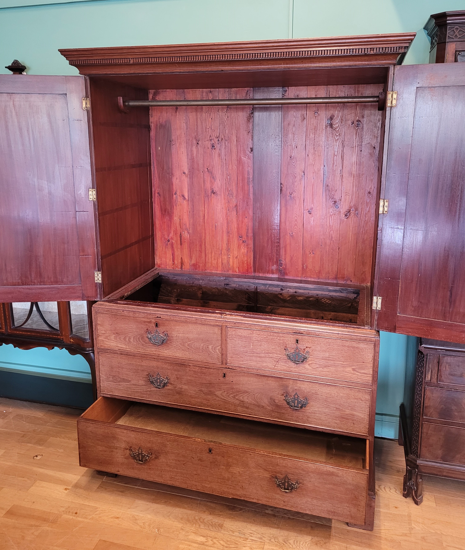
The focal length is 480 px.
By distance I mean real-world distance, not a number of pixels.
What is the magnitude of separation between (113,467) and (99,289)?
0.76m

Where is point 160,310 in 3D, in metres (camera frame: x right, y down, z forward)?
(-0.30, 0.15, 1.99)

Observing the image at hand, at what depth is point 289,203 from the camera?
91.0 inches

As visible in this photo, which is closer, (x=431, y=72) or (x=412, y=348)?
(x=431, y=72)

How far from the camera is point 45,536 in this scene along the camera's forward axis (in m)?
1.85

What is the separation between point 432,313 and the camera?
170 cm

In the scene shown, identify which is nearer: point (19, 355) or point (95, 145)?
point (95, 145)

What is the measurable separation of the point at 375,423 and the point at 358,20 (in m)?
1.85

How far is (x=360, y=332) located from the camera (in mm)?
1773

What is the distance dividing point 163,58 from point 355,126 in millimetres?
901

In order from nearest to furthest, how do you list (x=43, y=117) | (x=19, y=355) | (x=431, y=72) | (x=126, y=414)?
1. (x=431, y=72)
2. (x=43, y=117)
3. (x=126, y=414)
4. (x=19, y=355)

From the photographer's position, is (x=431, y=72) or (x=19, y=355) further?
(x=19, y=355)

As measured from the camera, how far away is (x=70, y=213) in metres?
1.98

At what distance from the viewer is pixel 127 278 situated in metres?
2.30

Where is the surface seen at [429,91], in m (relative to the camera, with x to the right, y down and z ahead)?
(0.65, -0.60, 1.56)

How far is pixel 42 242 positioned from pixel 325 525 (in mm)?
1634

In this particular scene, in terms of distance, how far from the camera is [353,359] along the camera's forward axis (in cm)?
180

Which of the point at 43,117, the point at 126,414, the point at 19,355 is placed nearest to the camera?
the point at 43,117

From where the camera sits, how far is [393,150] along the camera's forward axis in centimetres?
164

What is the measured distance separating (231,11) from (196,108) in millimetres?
455

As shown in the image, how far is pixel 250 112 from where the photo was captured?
2256mm

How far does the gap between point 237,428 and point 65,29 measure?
7.02ft

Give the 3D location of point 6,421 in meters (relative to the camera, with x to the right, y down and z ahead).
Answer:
(-1.24, 0.81, 2.63)
